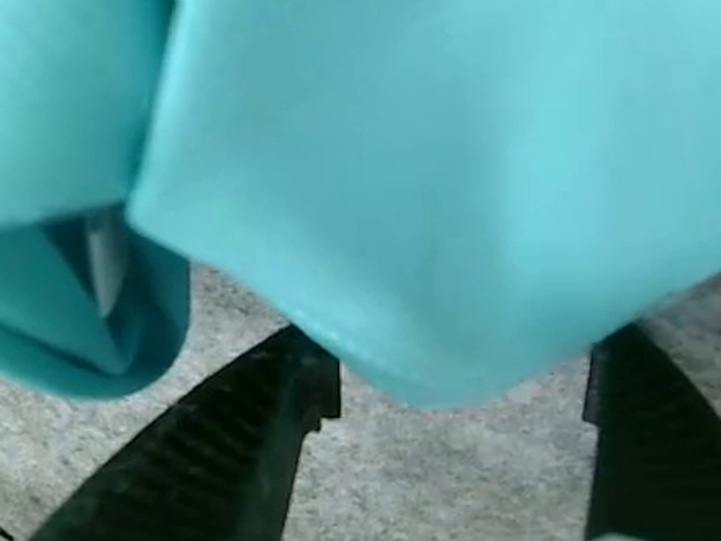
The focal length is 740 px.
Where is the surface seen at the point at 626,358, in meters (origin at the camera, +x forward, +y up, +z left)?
(0.111, -0.013, -0.039)

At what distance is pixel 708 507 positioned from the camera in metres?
0.084

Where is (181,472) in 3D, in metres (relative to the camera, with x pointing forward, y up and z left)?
(0.094, -0.025, 0.022)

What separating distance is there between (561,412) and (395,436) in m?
0.038

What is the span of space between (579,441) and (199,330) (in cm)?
8.4

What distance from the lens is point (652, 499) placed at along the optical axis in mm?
85

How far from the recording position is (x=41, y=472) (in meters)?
0.212

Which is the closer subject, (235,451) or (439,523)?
(235,451)

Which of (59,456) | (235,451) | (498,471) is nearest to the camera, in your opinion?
(235,451)

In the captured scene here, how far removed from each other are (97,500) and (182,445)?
0.50 inches

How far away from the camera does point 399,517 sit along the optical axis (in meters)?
0.175

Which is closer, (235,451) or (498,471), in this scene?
(235,451)

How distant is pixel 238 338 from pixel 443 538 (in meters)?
0.066

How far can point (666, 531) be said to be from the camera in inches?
3.19

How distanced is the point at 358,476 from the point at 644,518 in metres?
0.096

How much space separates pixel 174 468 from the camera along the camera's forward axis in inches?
3.72

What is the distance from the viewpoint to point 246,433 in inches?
3.97

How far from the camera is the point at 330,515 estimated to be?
0.185 meters

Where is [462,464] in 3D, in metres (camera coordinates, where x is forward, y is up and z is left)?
(0.156, -0.040, -0.021)

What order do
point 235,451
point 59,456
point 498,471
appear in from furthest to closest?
point 59,456, point 498,471, point 235,451

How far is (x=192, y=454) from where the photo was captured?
97mm

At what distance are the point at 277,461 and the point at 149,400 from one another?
0.282 ft
